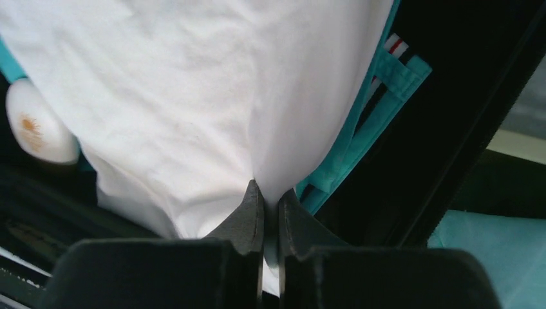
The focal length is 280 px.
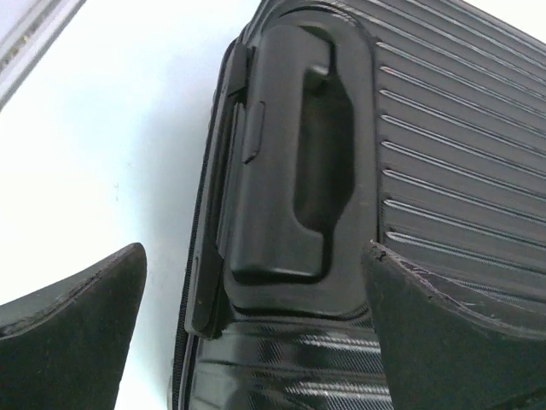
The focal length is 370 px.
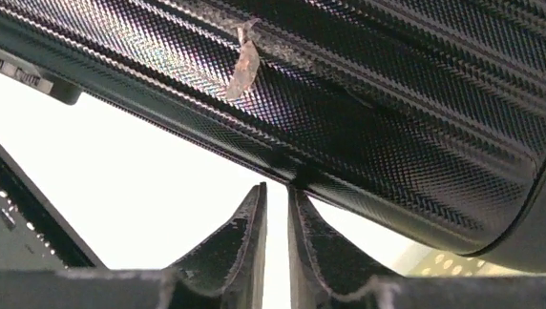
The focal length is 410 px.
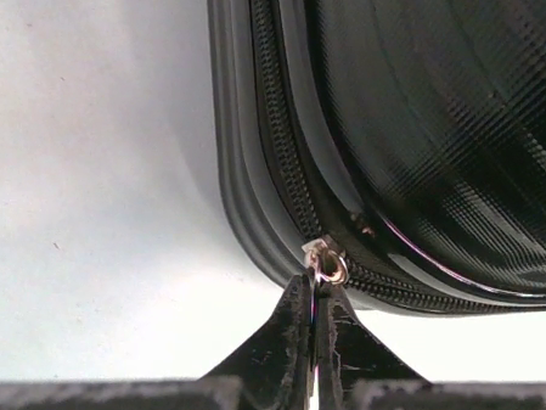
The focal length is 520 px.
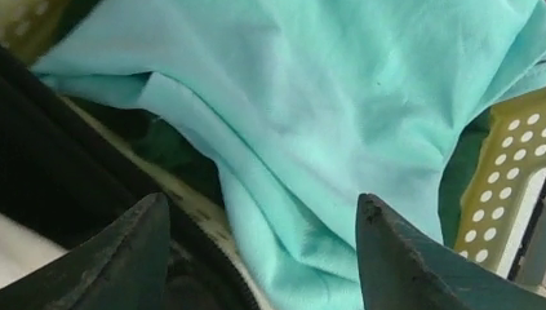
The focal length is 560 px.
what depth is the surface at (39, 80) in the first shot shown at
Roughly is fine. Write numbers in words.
Eight inches.
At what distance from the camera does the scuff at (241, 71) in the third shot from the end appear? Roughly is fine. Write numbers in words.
Five inches.
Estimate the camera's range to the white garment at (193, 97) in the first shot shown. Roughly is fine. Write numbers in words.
Seven inches.
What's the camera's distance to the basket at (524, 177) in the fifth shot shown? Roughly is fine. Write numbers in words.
Thirteen inches.
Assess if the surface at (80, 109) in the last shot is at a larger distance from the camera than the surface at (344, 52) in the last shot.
No.
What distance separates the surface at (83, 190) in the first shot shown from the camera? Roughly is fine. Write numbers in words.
Ten inches.
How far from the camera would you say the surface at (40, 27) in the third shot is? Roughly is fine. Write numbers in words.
Five inches.
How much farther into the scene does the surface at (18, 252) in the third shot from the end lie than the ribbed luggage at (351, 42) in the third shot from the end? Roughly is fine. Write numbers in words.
Eight inches.
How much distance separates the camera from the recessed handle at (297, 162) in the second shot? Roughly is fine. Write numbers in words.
Eight inches.
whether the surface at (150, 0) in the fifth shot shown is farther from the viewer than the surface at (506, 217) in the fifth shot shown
No.
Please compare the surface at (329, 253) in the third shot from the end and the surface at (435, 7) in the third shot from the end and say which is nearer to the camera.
The surface at (329, 253) in the third shot from the end.
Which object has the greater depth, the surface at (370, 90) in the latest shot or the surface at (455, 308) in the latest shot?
The surface at (370, 90) in the latest shot.
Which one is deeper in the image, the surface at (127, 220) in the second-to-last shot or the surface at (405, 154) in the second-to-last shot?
The surface at (127, 220) in the second-to-last shot.
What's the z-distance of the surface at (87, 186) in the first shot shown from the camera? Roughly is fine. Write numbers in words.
Ten inches.
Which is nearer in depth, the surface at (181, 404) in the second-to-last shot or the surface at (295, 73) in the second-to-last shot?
The surface at (181, 404) in the second-to-last shot.
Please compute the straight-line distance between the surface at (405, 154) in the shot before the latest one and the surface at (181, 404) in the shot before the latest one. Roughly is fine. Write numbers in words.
Four inches.
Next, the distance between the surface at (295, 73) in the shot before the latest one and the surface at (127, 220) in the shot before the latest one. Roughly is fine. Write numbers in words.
Four inches.
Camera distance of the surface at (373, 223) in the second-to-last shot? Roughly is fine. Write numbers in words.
Six inches.
